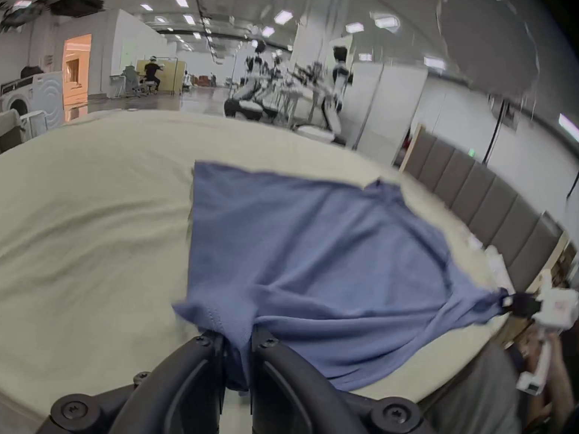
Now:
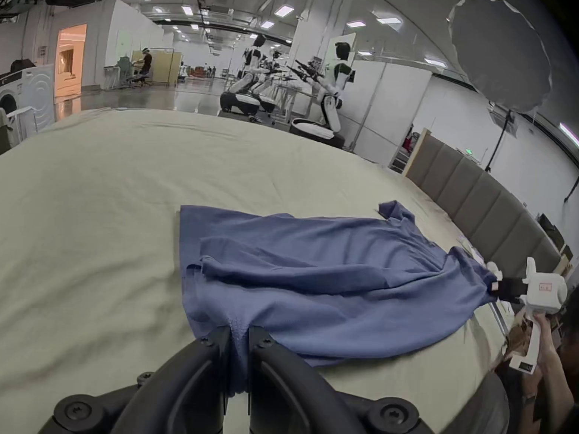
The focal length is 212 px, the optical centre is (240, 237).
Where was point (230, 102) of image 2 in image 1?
[234, 109]
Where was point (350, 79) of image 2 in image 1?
[349, 81]
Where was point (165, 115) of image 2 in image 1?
[172, 114]
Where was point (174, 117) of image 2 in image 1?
[180, 116]
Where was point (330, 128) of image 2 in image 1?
[331, 131]
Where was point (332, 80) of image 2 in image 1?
[331, 83]
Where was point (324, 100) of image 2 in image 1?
[325, 103]
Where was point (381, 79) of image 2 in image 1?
[379, 81]
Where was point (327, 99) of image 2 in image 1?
[327, 102]
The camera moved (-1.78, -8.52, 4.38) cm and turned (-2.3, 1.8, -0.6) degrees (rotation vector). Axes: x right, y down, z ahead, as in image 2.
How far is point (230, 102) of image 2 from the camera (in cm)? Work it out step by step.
In image 1: (234, 109)
Lens distortion: too large to triangulate
Depth by eye: about 320.6 cm
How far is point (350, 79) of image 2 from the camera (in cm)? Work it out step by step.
In image 1: (349, 81)
Lens distortion: too large to triangulate
Depth by eye: about 185.1 cm
